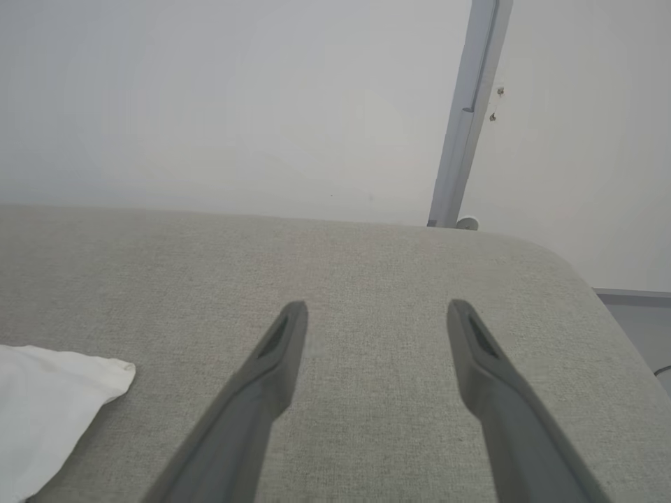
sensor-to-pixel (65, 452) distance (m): 0.202
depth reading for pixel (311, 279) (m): 0.332
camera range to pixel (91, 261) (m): 0.349
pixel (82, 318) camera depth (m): 0.288
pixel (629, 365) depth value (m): 0.262
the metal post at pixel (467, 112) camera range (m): 0.496
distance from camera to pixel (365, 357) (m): 0.264
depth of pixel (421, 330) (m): 0.282
